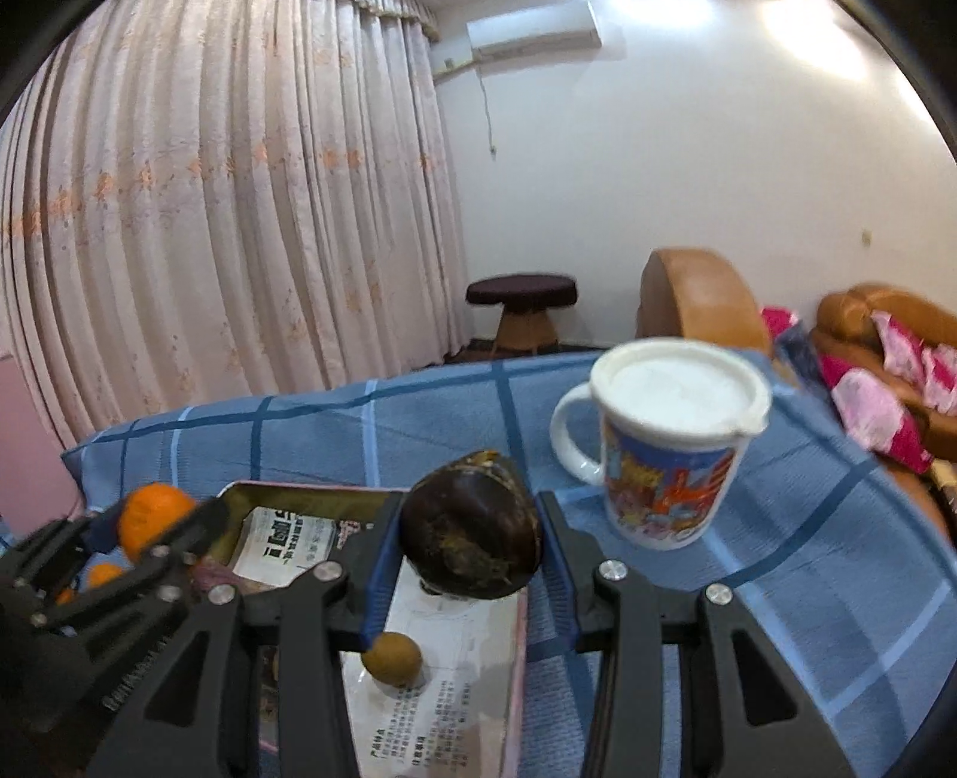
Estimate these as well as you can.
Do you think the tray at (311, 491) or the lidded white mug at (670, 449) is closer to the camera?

The lidded white mug

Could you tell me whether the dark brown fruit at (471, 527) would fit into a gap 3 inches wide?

Yes

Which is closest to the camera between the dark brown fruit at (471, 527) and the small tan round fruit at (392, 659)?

The dark brown fruit

